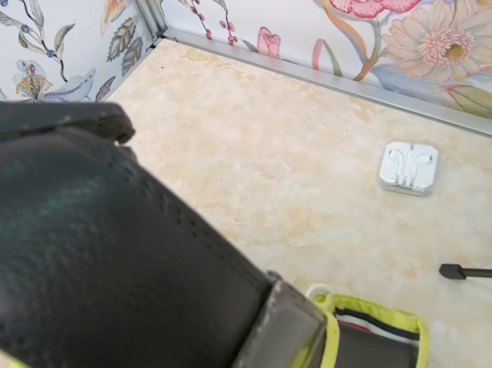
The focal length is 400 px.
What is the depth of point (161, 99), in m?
0.68
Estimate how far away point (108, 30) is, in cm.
76.9
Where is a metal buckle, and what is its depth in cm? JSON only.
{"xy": [278, 350], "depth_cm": 8.5}
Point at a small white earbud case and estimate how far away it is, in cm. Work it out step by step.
Pixel: (408, 168)
Opposite edges: (403, 192), (412, 143)
Span in pixels = √((412 - 403)² + (192 - 143)²) = 50 px
Real span ≈ 5.9 cm
Distance from the camera = focal length × real span / span in pixels = 400 × 5.9 / 50 = 47.2 cm
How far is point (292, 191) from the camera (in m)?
0.50
